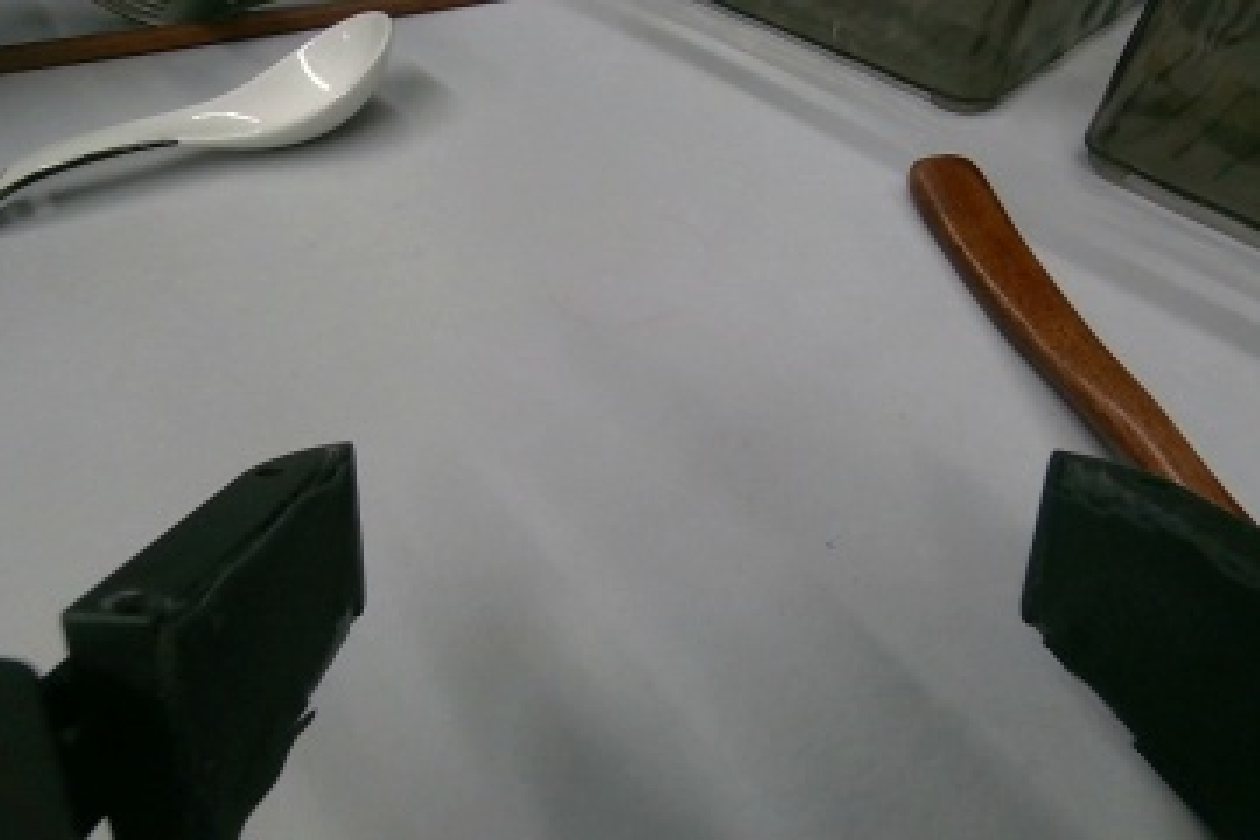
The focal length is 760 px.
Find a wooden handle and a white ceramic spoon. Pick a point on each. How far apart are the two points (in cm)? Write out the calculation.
Wooden handle: at (1044, 316), depth ≈ 14.9 cm
White ceramic spoon: at (229, 117), depth ≈ 21.7 cm
Offset in the image plane ≈ 20.6 cm
Depth offset = 21.7 − 14.9 = 6.8 cm
Straight-line distance = √(offset in the image plane² + depth offset²) = √(20.6² + 6.8²) = 21.7 cm
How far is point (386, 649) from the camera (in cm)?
12.7
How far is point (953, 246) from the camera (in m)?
0.166
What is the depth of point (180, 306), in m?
0.185
